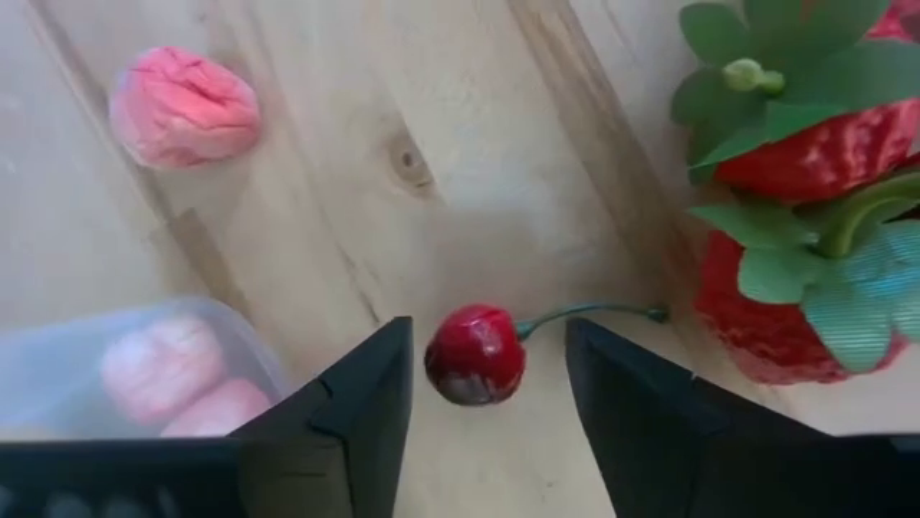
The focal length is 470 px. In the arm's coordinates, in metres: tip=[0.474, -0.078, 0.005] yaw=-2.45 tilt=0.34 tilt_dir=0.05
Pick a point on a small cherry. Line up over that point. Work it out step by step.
Small cherry: at (475, 353)
Where the gripper would land: (503, 336)
Offset right in the picture ≈ -0.003 m
Offset up in the picture ≈ 0.001 m
Picture right, in the arm's axes = (cos(yaw), sin(yaw)) = (cos(-2.45), sin(-2.45)) = (-0.770, -0.638)
Picture up, in the arm's axes = (-sin(yaw), cos(yaw)) = (0.638, -0.770)
Move = offset right * picture right + offset up * picture up = -0.003 * (-0.770, -0.638) + 0.001 * (0.638, -0.770) = (0.003, 0.001) m
Goal = tip + move = (0.474, -0.078) + (0.003, 0.001) = (0.477, -0.077) m
Length of the move = sqrt(0.003^2 + 0.001^2) = 0.003 m
Already lined up (within 0.02 m)? 0.003 < 0.02, so yes
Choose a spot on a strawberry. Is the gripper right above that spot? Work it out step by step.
Strawberry: at (765, 331)
Where the gripper would land: (503, 336)
Offset right in the picture ≈ 0.046 m
Offset up in the picture ≈ 0.012 m
Picture right, in the arm's axes = (cos(yaw), sin(yaw)) = (cos(-2.45), sin(-2.45)) = (-0.770, -0.638)
Picture up, in the arm's axes = (-sin(yaw), cos(yaw)) = (0.638, -0.770)
Move = offset right * picture right + offset up * picture up = 0.046 * (-0.770, -0.638) + 0.012 * (0.638, -0.770) = (-0.028, -0.039) m
Goal = tip + move = (0.474, -0.078) + (-0.028, -0.039) = (0.446, -0.117) m
Length of the move = sqrt((-0.028)^2 + (-0.039)^2) = 0.048 m
Lined up (within 0.02 m)? 0.048 >= 0.02, so no
